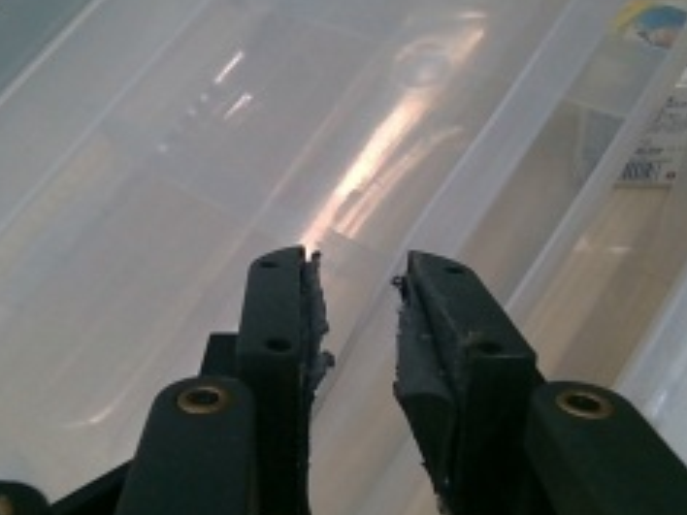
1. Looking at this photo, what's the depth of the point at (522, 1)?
Its depth is about 0.303 m.
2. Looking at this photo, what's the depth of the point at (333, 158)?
Its depth is about 0.298 m.
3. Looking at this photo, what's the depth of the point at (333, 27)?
Its depth is about 0.318 m.
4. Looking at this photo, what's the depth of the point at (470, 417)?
Its depth is about 0.077 m.
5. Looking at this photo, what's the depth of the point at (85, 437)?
Its depth is about 0.265 m.
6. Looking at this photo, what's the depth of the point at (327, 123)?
Its depth is about 0.304 m.
